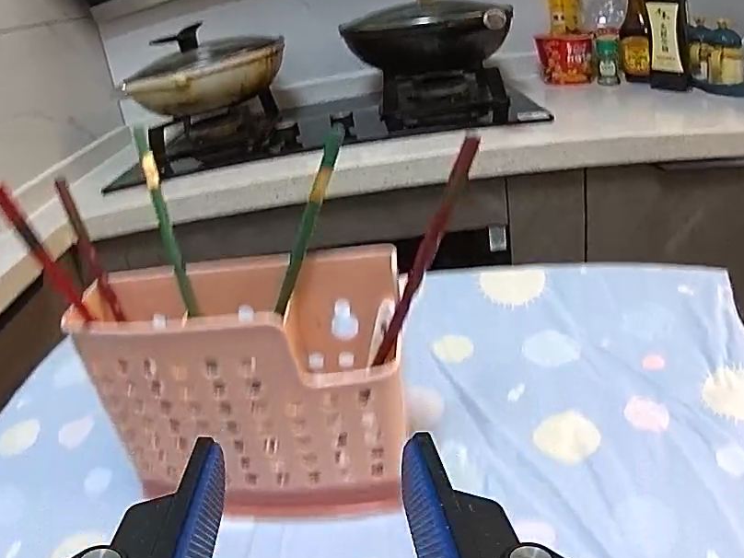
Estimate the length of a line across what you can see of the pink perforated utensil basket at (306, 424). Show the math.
Real size ≈ 15.9 cm
Edge pixels: (226, 260), (252, 515)
Size in pixels = sqrt((252 - 226)^2 + (515 - 260)^2) = 256 px
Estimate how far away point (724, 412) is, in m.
0.320
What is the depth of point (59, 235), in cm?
82.8
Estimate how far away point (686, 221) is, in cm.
73.4
